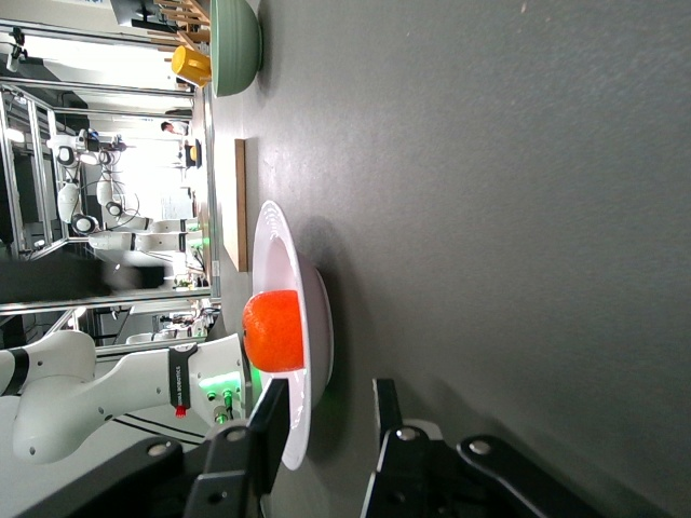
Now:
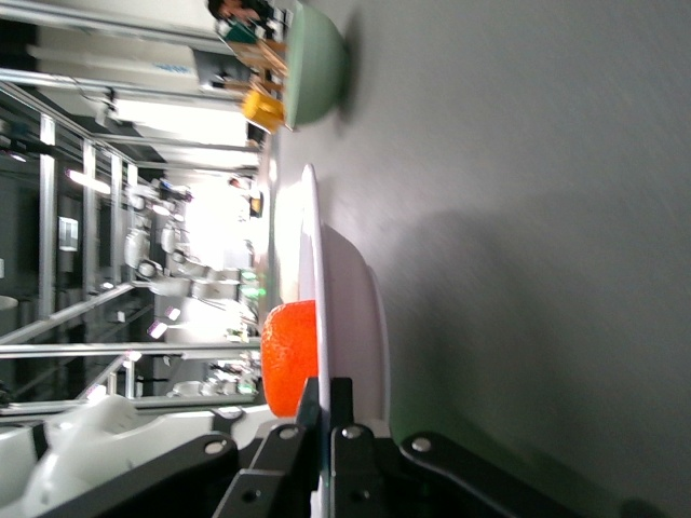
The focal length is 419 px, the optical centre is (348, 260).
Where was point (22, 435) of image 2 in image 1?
out of view
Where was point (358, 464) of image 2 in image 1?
on the gripper
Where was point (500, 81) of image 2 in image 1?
[344, 96]
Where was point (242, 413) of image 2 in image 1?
[196, 347]
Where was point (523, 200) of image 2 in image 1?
[354, 175]
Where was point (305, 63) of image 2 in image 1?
[223, 41]
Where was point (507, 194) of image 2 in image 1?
[348, 171]
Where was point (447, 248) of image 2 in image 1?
[324, 203]
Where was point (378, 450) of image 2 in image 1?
on the gripper
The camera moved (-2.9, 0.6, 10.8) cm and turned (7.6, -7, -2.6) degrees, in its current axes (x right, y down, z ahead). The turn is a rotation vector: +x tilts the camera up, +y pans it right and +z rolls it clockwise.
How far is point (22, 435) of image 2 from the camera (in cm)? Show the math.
Match in image 1: out of view, so can't triangulate
Estimated depth ≈ 66.2 cm
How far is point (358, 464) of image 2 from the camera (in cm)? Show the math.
Match in image 1: it moves with the camera, so can't triangulate
Estimated depth ≈ 10.0 cm
